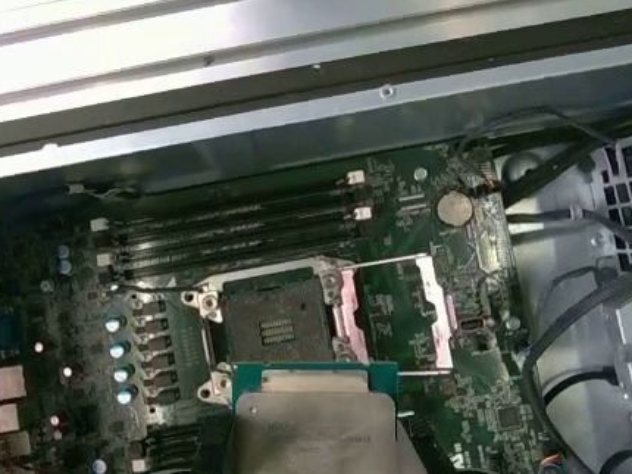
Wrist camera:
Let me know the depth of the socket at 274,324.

approx. 335 mm

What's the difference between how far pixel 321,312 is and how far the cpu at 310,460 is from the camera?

approx. 177 mm

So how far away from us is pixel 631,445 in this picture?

approx. 360 mm

